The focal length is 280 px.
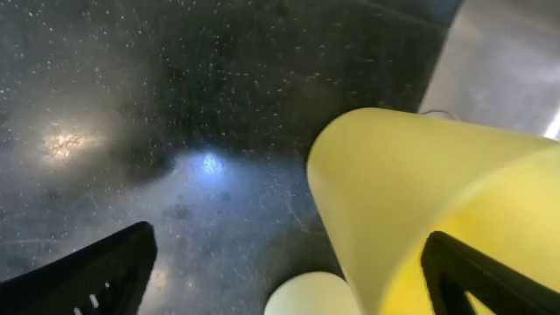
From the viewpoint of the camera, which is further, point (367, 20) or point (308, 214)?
point (308, 214)

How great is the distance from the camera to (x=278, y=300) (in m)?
0.17

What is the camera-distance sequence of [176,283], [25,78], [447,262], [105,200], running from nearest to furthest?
[447,262], [25,78], [105,200], [176,283]

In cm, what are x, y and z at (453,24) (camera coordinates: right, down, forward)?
(9.2, -6.8, 14.4)

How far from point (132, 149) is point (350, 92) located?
0.10 metres

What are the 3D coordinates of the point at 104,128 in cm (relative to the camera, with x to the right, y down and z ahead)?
(-7.0, -1.2, 11.6)

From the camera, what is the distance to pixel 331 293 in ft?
0.54

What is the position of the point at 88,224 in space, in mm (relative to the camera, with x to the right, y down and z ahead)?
(-84, 30, 128)

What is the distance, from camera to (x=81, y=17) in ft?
0.33

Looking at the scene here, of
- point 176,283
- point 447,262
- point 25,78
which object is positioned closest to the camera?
point 447,262

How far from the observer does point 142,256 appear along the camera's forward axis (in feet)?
0.29

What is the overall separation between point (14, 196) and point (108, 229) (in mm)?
38

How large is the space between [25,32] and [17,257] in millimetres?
95

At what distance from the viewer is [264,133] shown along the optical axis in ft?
0.45

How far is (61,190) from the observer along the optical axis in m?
0.12

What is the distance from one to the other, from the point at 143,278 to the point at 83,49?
0.09 m

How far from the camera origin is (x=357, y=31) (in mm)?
132

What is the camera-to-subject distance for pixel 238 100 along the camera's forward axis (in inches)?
5.02

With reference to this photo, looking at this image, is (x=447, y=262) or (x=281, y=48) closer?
(x=447, y=262)

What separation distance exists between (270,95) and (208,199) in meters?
0.06

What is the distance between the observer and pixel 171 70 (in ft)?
0.38

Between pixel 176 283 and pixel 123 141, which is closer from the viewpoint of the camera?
pixel 123 141

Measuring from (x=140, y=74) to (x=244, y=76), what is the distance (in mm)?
42
